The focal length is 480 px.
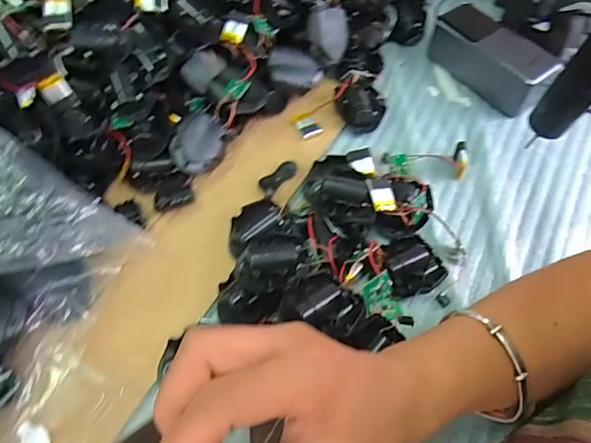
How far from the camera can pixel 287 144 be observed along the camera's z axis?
0.485 meters

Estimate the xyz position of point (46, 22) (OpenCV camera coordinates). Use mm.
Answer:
(-215, -172, 413)

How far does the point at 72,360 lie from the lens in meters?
0.365

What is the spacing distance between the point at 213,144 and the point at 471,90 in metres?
0.286

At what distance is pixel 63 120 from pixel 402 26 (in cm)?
37.3

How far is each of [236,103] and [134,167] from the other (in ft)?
0.378

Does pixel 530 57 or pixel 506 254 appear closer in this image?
pixel 506 254

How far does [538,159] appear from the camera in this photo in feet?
1.536

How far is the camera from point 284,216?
428 mm

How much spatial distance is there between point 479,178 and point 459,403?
0.258m

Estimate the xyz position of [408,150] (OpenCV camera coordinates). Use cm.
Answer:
(11.4, -7.2, 48.3)

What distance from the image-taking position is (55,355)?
36.9 cm

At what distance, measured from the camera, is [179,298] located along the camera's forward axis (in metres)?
0.397

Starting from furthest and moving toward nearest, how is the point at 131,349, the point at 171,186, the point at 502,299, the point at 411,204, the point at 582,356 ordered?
the point at 171,186 → the point at 411,204 → the point at 131,349 → the point at 502,299 → the point at 582,356

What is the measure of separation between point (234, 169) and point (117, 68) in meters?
0.138

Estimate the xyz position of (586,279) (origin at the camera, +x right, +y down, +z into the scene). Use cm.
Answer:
(18.6, 3.7, 30.6)

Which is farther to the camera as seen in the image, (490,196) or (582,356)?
(490,196)

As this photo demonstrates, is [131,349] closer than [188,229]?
Yes

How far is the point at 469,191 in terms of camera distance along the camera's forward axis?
454mm

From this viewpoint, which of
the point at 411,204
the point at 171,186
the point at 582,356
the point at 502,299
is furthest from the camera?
the point at 171,186

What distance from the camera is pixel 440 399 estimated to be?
9.92 inches

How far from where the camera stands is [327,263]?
378 mm

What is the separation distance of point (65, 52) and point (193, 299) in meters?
0.247
